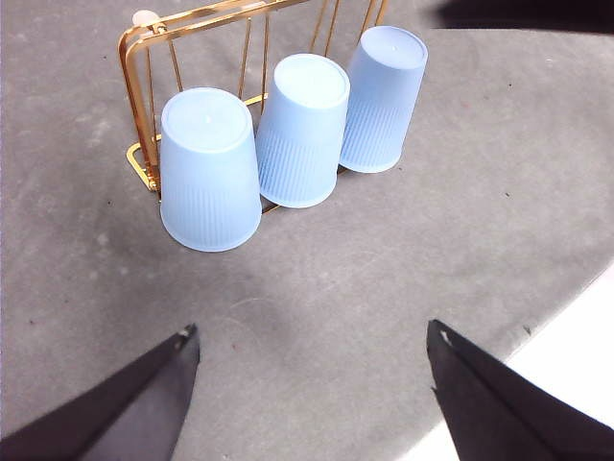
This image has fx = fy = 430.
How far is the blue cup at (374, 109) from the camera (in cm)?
36.0
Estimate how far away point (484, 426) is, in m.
0.09
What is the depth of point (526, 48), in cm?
63.8
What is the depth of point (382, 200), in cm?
46.3
